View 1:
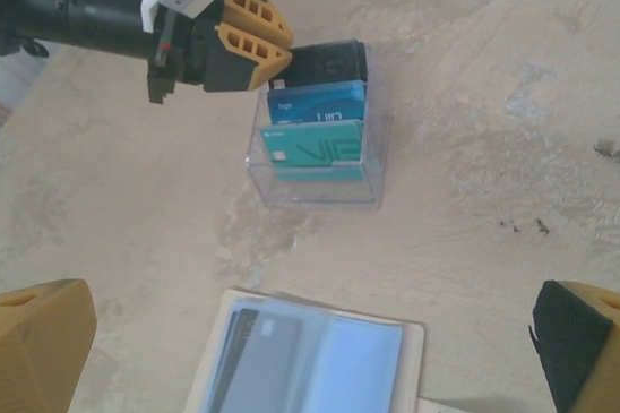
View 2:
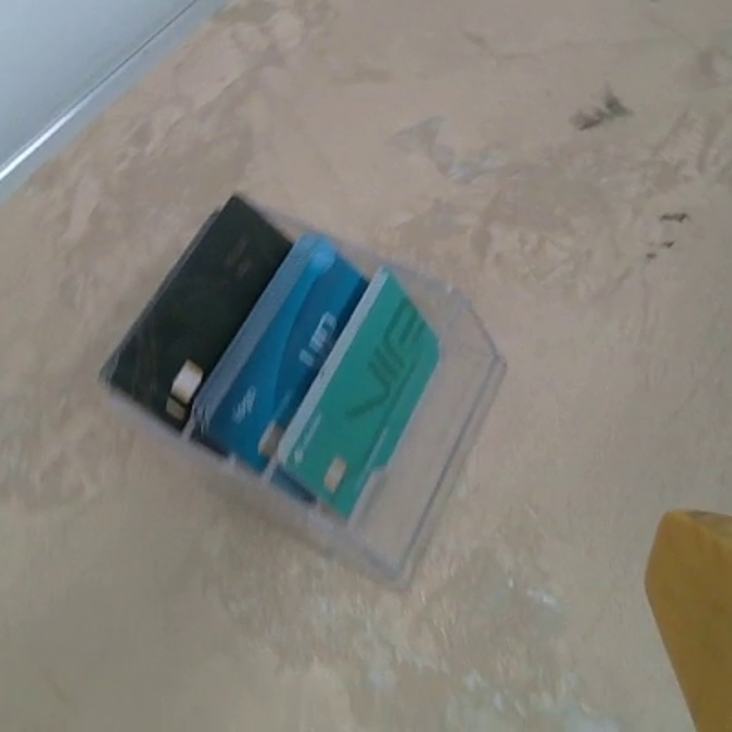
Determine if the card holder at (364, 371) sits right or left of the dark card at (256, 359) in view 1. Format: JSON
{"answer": "right"}

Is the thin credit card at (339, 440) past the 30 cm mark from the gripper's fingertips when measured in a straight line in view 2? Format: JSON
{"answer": false}

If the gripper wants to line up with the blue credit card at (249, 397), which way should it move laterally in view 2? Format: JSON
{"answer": "left"}

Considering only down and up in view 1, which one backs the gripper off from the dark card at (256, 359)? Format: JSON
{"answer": "up"}

